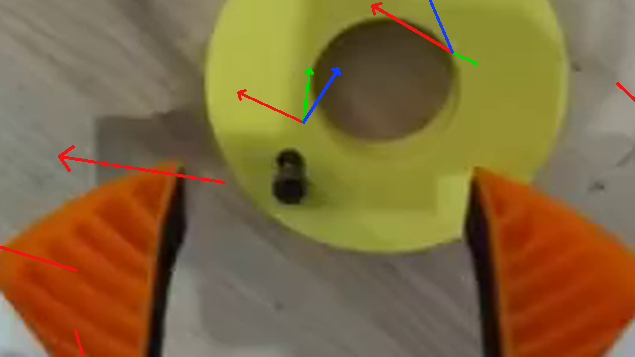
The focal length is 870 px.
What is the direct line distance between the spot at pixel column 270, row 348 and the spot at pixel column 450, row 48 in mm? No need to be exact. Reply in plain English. The direct distance between the spot at pixel column 270, row 348 and the spot at pixel column 450, row 48 works out to 110 millimeters.
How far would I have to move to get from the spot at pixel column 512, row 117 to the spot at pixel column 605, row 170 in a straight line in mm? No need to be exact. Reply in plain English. The distance from the spot at pixel column 512, row 117 to the spot at pixel column 605, row 170 is 41 millimeters.
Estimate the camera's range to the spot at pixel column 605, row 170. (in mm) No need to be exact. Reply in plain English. In this image, the depth of the spot at pixel column 605, row 170 is roughly 247 millimeters.
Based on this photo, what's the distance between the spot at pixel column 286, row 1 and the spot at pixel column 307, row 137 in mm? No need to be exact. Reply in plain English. In the real scene, the spot at pixel column 286, row 1 and the spot at pixel column 307, row 137 are separated by 36 millimeters, point to point.
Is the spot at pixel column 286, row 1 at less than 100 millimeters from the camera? no
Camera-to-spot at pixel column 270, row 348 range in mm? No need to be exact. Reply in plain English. The camera is separated from the spot at pixel column 270, row 348 by 269 millimeters.
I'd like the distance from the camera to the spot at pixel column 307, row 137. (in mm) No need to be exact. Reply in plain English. From the lens, the spot at pixel column 307, row 137 is about 226 millimeters away.
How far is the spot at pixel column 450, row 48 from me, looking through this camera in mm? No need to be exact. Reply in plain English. The distance from the camera to the spot at pixel column 450, row 48 is 217 millimeters.
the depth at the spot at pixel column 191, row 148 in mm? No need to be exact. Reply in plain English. As far as I can tell, the spot at pixel column 191, row 148 is 242 millimeters from the camera.
